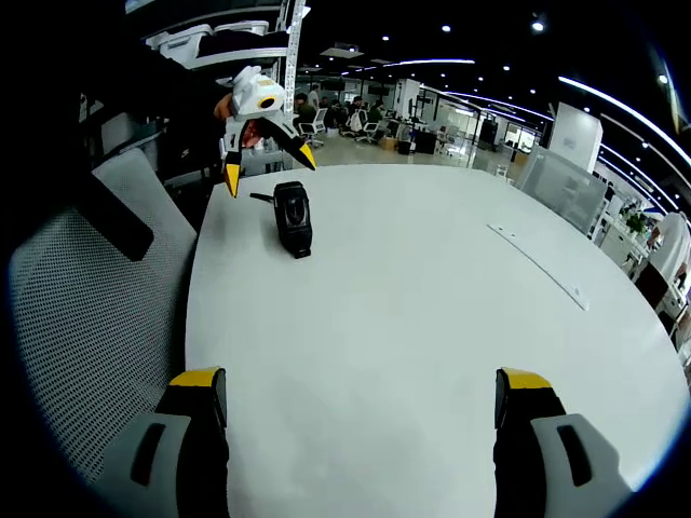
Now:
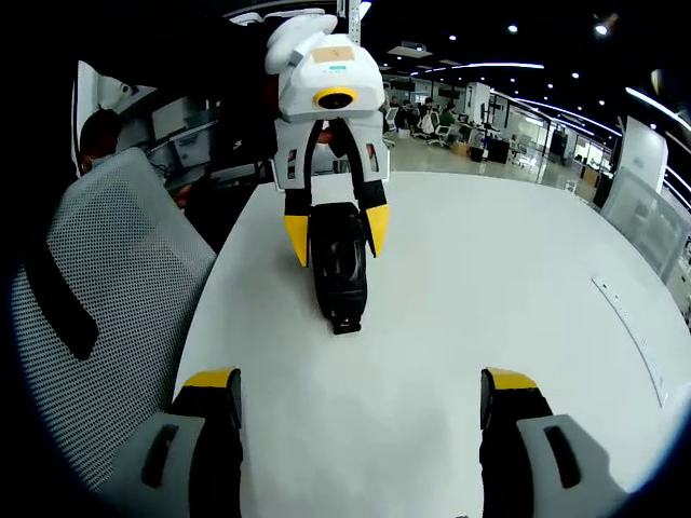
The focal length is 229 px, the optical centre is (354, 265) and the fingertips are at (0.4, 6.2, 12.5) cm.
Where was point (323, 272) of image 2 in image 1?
[285, 218]
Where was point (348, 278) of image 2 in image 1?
[300, 221]
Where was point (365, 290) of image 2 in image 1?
[311, 230]
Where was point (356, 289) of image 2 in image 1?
[306, 228]
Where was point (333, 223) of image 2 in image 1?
[289, 194]
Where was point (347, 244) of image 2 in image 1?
[299, 200]
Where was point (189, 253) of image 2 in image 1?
[178, 232]
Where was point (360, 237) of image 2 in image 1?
[305, 198]
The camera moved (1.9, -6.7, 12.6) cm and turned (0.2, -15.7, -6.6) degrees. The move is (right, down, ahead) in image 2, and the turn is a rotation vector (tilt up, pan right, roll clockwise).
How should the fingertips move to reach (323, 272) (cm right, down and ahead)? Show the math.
Match in image 1: (285, 218)
Lens distortion: small
Corrected for the turn = (285, 218) rotated by (-0.2, 15.7, 6.6) degrees = (355, 217)
Parallax in y = 217 − 272 = -55 px
Pixels from centre = 217 − 265 = -48 px
Depth = (focal length × move down − pixels from centre × move ahead) ÷ parallax = (229 × (-6.7) − (-48) × 12.6) ÷ (-55) = (-1534.3 − (-604.8)) ÷ (-55) = -929.5 ÷ (-55) = 16.9 cm
Right of the camera = (x − centre x) × depth ÷ focal length = (323 − 354) × 16.9 ÷ 229 = -2.3 cm
Down from the camera = (y − centre y) × depth ÷ focal length = (272 − 265) × 16.9 ÷ 229 = 0.5 cm
From the fingertips = (right, down, depth) − fingertips = (-2.3, 0.5, 16.9) − (0.4, 6.2, 12.5) = (-2.7, -5.7, 4.4) cm
Between the fingers? no
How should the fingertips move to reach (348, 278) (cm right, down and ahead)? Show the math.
Match in image 1: (300, 221)
Lens distortion: small
Corrected for the turn = (300, 221) rotated by (-0.2, 15.7, 6.6) degrees = (369, 221)
Parallax in y = 221 − 278 = -57 px
Pixels from centre = 221 − 265 = -44 px
Depth = (focal length × move down − pixels from centre × move ahead) ÷ parallax = (229 × (-6.7) − (-44) × 12.6) ÷ (-57) = (-1534.3 − (-554.4)) ÷ (-57) = -979.9 ÷ (-57) = 17.2 cm
Right of the camera = (x − centre x) × depth ÷ focal length = (348 − 354) × 17.2 ÷ 229 = -0.5 cm
Down from the camera = (y − centre y) × depth ÷ focal length = (278 − 265) × 17.2 ÷ 229 = 1.0 cm
From the fingertips = (right, down, depth) − fingertips = (-0.5, 1.0, 17.2) − (0.4, 6.2, 12.5) = (-0.9, -5.2, 4.7) cm
Between the fingers? no
